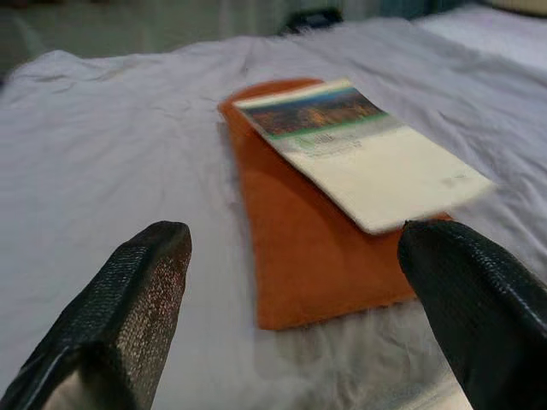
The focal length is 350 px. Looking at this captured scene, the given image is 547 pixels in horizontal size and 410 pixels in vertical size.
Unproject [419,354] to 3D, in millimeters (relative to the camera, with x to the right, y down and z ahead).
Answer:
(158, 164, 377)

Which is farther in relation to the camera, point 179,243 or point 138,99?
point 138,99

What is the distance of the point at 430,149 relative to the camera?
0.440 meters

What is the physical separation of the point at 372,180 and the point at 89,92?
78.6 centimetres

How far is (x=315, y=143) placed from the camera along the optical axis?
0.428 meters

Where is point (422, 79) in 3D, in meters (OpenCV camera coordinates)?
(0.367, -0.314, 0.853)

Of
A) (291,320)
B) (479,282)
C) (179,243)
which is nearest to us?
(479,282)

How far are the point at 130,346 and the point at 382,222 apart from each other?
289 mm

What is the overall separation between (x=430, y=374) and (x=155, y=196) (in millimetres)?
446

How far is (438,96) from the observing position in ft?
2.540

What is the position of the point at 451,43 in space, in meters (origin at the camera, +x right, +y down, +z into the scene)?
(0.520, -0.480, 1.008)

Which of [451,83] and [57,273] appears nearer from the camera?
[57,273]

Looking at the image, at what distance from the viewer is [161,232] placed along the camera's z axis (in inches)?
3.53

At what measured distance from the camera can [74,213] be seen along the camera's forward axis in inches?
20.41

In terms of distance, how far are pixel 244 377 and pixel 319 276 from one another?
120mm

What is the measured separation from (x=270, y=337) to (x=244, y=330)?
2.9 centimetres

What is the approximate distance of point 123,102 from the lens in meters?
0.811

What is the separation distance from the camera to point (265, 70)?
93.0cm

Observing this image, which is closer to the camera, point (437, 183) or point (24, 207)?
point (437, 183)

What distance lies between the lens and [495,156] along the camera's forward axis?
58.4 cm

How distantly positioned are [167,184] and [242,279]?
0.237m

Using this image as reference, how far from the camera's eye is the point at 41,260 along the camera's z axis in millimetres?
452

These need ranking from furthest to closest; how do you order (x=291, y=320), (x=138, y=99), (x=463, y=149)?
1. (x=138, y=99)
2. (x=463, y=149)
3. (x=291, y=320)
